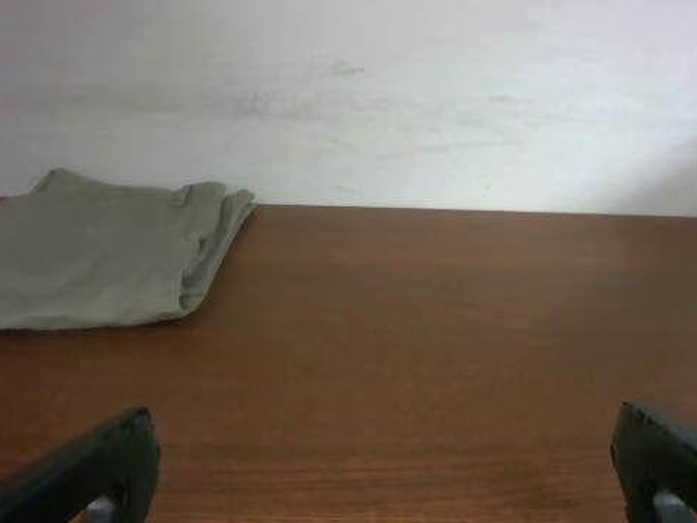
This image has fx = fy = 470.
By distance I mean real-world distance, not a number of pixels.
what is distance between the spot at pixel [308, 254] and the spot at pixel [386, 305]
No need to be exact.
124 millimeters

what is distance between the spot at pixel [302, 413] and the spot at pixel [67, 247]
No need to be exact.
305 millimeters

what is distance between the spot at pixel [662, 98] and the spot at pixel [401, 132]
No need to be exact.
319 millimeters

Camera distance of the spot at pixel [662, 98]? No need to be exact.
534 millimeters

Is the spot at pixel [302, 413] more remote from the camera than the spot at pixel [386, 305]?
Nope

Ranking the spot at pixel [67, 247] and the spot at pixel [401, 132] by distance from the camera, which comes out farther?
The spot at pixel [401, 132]

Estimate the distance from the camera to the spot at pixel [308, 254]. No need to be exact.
519 millimeters

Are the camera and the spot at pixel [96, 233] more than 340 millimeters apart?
Yep

